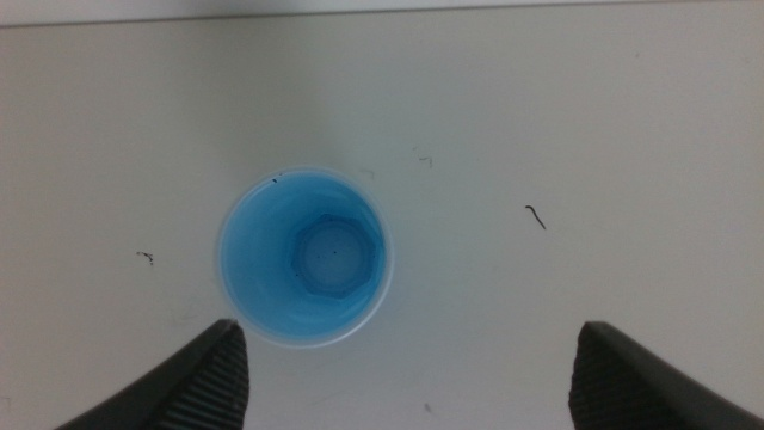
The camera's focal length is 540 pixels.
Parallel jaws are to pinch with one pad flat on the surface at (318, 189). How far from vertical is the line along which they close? Approx. 84°
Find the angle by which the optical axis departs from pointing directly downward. Approx. 8°
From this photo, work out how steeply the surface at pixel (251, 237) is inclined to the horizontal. Approx. 83°
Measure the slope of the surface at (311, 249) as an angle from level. Approx. 10°
